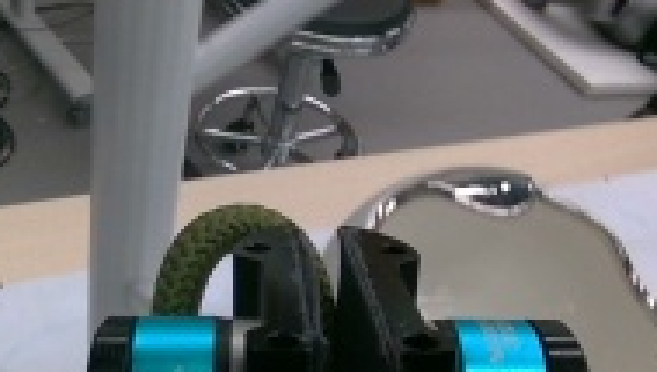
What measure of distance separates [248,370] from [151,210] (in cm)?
8.9

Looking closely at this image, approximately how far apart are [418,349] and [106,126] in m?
0.096

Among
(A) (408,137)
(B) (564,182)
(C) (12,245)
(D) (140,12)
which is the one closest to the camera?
(D) (140,12)

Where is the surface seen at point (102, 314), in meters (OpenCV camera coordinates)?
(-0.054, 0.031, 0.175)

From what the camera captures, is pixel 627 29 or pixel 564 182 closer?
pixel 564 182

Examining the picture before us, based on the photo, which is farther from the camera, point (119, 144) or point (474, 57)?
point (474, 57)

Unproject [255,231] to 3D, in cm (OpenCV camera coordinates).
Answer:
(-1.0, 0.6, 9.7)

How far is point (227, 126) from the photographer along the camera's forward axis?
161.4 cm

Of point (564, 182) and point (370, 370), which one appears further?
point (564, 182)

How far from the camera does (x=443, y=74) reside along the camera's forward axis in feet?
6.956

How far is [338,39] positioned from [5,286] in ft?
2.875

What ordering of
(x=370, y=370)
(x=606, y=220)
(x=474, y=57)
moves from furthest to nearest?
(x=474, y=57) → (x=606, y=220) → (x=370, y=370)

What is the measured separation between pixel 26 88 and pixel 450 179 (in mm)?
1537

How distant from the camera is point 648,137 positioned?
0.643 meters

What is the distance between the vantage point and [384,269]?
94mm

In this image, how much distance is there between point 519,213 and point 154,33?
0.201 m

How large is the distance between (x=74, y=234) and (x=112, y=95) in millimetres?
279

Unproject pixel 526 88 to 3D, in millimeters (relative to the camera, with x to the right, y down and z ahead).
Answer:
(531, -259, 2158)

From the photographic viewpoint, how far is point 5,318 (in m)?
0.331

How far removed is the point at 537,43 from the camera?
91.69 inches

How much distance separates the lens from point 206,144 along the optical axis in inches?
62.18

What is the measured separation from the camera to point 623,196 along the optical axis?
0.530 meters

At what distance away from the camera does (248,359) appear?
78 mm
